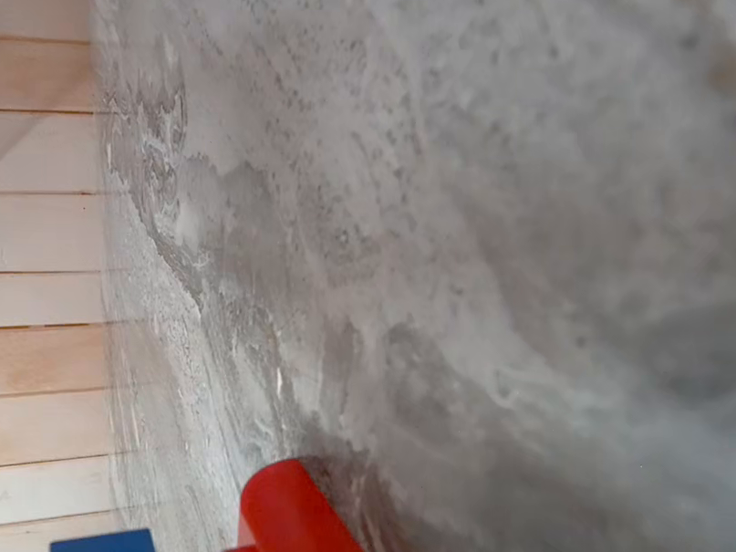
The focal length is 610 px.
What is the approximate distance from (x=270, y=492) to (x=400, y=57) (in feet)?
0.261

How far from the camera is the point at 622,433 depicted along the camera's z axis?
2.66 inches

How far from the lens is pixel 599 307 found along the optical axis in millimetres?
70

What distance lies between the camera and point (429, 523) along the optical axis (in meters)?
0.095

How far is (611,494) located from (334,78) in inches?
3.17

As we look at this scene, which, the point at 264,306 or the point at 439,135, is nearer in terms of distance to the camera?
the point at 439,135

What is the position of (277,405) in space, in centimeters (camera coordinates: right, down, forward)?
(-2.3, 3.0, 15.0)

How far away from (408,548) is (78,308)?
0.527m

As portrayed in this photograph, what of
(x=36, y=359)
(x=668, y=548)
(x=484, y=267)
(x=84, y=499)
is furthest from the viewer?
(x=84, y=499)

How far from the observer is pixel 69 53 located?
1.662 ft

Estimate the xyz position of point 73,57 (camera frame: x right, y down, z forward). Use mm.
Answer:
(-253, -175, 509)

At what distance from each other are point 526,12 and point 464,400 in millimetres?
44

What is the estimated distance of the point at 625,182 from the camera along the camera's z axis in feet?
0.222

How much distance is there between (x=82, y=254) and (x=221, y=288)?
415mm

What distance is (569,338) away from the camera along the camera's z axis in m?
0.073

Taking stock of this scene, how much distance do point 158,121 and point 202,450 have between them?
0.131 meters

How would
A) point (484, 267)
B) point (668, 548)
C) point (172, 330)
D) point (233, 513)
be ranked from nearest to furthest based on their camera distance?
point (668, 548) → point (484, 267) → point (233, 513) → point (172, 330)

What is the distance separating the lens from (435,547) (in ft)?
0.307

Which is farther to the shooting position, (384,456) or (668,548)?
(384,456)

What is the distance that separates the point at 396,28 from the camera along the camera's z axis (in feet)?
0.333

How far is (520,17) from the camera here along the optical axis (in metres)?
0.080

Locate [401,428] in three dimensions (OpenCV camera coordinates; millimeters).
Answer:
(5, 23, 101)

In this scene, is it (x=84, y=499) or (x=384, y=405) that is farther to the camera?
(x=84, y=499)
